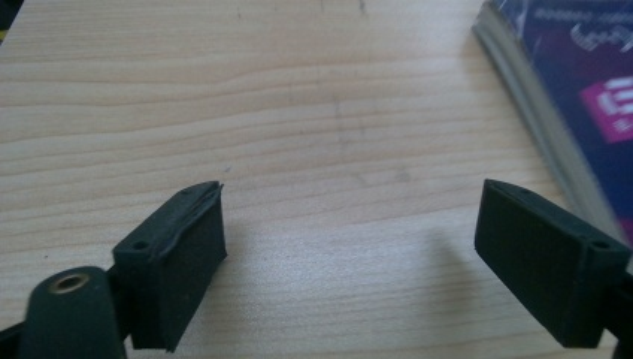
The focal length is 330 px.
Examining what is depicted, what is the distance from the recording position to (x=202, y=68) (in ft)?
0.475

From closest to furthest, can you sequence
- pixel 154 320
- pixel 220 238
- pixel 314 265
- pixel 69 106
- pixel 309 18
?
pixel 154 320 → pixel 220 238 → pixel 314 265 → pixel 69 106 → pixel 309 18

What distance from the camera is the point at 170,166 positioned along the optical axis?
12.2 cm

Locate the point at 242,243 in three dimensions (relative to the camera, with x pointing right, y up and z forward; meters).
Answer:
(-0.025, -0.021, 0.110)

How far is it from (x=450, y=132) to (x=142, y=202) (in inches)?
4.79

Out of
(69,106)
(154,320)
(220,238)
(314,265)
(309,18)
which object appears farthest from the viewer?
(309,18)

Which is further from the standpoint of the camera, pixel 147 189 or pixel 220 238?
pixel 147 189

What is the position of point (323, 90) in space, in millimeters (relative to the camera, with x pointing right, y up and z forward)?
(3, 39, 141)

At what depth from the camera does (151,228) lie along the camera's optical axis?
0.067 m

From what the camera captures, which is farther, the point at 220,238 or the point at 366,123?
the point at 366,123

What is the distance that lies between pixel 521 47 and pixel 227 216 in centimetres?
13.9

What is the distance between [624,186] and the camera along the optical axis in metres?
0.108

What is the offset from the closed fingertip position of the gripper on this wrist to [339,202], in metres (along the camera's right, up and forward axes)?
(-0.001, -0.001, 0.004)

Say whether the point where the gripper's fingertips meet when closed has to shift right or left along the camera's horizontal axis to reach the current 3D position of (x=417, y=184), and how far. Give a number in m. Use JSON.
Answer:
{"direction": "right", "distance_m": 0.028}

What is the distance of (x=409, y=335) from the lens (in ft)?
0.324

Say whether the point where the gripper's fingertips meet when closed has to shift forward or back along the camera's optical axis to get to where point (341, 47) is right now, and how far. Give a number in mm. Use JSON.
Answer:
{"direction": "forward", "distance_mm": 41}

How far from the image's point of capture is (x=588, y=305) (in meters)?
0.064

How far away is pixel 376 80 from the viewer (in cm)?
14.5

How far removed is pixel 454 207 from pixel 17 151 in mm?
166

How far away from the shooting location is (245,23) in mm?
160

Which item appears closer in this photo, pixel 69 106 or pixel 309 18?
pixel 69 106

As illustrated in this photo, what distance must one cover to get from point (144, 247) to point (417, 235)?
0.085 meters

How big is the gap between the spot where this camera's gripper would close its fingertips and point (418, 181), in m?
0.031

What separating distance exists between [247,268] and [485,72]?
0.448ft

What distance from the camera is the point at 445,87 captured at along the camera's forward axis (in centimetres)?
14.5

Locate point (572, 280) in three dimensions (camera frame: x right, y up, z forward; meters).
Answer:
(0.051, -0.020, 0.064)

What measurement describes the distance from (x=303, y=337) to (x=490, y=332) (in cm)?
5.8
